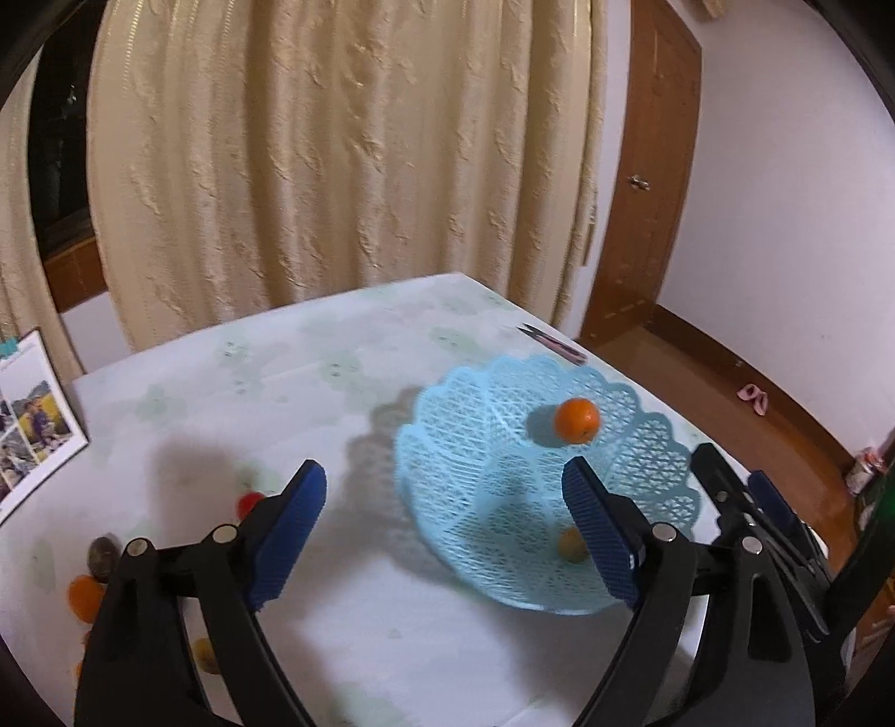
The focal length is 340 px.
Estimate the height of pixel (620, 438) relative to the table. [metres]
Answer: 0.025 m
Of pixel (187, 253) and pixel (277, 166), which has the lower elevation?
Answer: pixel (187, 253)
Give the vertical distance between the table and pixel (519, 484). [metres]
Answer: 0.000 m
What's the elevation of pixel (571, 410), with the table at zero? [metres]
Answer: 0.043 m
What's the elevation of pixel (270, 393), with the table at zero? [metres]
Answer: 0.000 m
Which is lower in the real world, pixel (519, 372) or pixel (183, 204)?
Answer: pixel (519, 372)
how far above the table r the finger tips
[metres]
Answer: 0.113 m
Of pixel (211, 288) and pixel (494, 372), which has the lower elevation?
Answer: pixel (211, 288)
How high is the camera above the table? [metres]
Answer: 0.221 m
